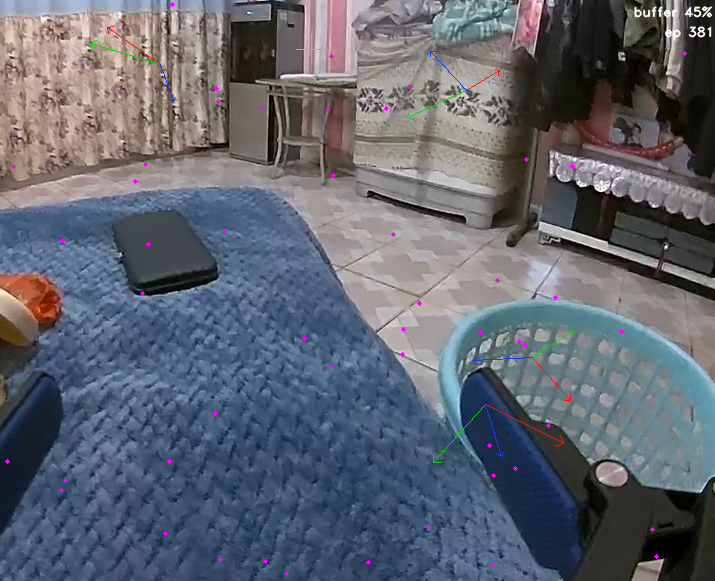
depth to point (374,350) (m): 0.365
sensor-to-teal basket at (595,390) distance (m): 0.434
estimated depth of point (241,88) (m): 2.811
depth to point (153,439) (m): 0.252
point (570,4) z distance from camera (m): 1.487
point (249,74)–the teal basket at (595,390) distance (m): 2.912
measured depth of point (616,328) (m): 0.413
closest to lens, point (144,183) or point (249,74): point (144,183)
